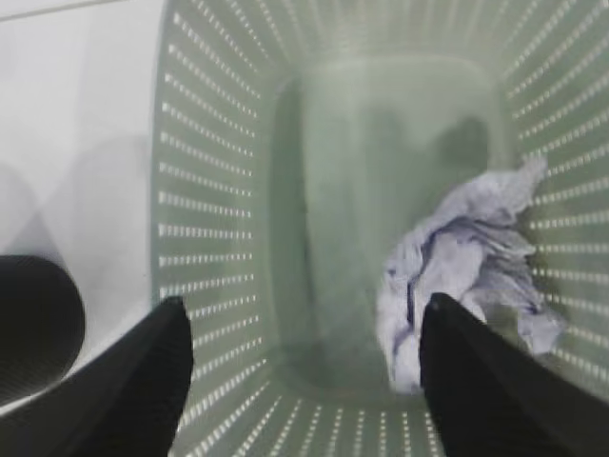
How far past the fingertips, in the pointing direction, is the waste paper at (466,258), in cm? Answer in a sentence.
Along the gripper's pointing direction, the waste paper at (466,258) lies ahead of the fingertips by 7.6 centimetres.
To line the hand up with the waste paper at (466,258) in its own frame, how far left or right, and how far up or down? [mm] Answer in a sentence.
The sideways and vertical offset from the gripper's axis to the waste paper at (466,258) is 73 millimetres to the right and 30 millimetres down.
